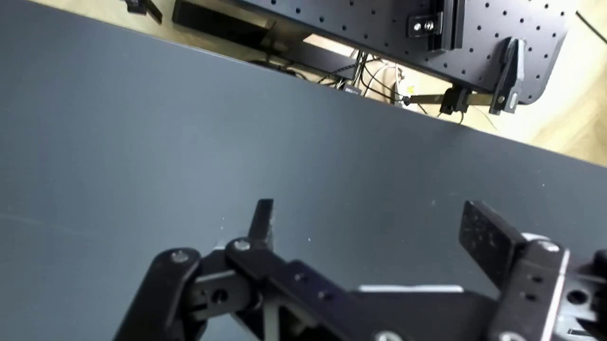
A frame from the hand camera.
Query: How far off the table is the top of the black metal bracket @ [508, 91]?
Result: 36 mm
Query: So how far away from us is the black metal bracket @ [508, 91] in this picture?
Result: 512 mm
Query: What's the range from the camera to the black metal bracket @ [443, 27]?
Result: 466 mm
